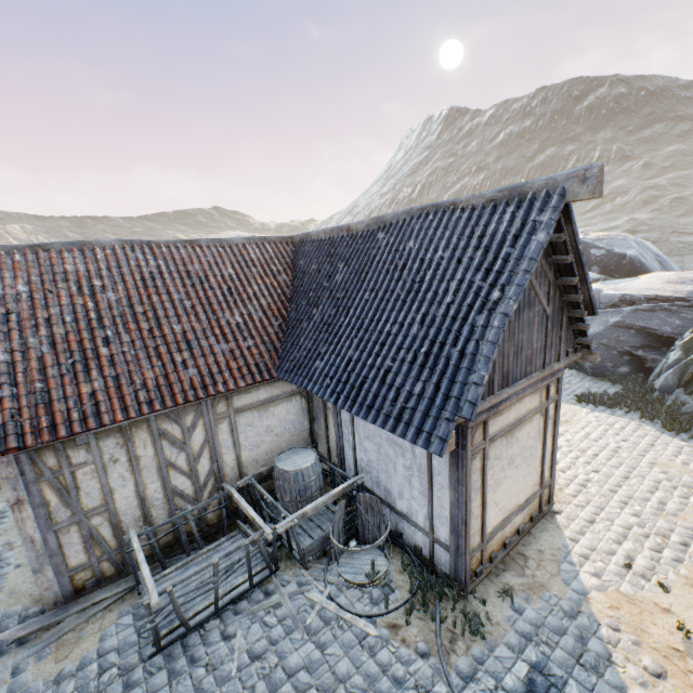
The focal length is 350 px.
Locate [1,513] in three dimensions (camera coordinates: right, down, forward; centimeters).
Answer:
(-827, 401, 830)

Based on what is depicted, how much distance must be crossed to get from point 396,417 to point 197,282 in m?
5.92

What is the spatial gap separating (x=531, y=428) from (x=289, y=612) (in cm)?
495

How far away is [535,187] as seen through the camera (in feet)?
15.8

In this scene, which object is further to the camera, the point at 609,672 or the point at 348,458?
the point at 348,458

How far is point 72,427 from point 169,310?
2819mm

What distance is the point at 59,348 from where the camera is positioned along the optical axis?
19.7 feet

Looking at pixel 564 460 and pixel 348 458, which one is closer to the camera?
pixel 348 458

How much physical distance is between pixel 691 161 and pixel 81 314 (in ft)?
280

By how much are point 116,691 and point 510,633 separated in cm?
535

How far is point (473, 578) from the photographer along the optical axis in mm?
5566

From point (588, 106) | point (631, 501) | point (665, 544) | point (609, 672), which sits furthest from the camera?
point (588, 106)

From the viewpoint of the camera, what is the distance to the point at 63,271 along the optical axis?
6957 mm

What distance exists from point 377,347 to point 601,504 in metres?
5.92

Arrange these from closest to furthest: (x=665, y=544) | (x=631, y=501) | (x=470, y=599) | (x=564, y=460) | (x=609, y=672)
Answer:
(x=609, y=672) → (x=470, y=599) → (x=665, y=544) → (x=631, y=501) → (x=564, y=460)

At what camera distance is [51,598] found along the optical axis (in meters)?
5.63

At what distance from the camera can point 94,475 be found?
575 centimetres

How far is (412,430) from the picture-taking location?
4.36 metres

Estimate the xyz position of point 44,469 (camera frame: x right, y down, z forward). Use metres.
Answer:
(-4.63, 1.89, 5.32)

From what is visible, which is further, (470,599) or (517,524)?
(517,524)

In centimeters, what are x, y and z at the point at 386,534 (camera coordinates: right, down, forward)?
(64, 306, 564)

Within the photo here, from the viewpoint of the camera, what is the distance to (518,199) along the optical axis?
5.00m

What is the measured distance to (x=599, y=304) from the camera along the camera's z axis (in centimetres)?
1491
